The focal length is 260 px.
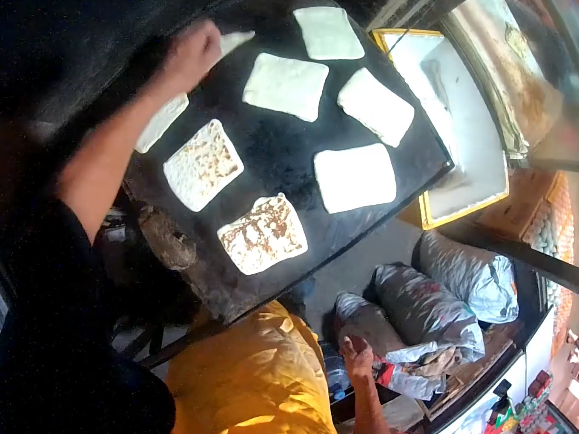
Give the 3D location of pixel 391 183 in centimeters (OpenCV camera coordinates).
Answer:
(19.9, -6.6, 48.3)

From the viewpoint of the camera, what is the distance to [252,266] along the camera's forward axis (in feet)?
1.615

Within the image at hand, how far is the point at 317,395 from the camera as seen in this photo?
376 millimetres

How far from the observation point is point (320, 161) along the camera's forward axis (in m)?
0.463

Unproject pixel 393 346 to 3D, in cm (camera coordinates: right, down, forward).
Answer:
(40.1, 49.0, 85.1)

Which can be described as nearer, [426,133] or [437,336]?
[426,133]

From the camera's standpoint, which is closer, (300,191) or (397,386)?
(300,191)

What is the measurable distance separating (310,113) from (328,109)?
0.036 meters

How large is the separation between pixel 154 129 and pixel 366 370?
0.678m

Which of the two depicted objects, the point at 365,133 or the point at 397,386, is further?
the point at 397,386

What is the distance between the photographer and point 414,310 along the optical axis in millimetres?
956

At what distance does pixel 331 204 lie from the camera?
477mm

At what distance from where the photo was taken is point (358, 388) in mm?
460

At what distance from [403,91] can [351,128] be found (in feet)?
0.516

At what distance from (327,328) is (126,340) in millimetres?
989

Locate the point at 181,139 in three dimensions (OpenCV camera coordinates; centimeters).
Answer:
(-20.3, -14.8, 45.1)

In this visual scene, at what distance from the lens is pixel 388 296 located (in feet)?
3.697

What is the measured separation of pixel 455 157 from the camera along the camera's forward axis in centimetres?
90.2

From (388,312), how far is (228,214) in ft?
2.985

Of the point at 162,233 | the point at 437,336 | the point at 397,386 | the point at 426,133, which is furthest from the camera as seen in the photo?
the point at 397,386

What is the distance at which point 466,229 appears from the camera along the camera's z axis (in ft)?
3.579

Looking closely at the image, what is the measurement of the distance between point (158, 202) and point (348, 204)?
1.228 ft

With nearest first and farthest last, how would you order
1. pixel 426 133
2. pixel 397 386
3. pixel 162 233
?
pixel 162 233
pixel 426 133
pixel 397 386
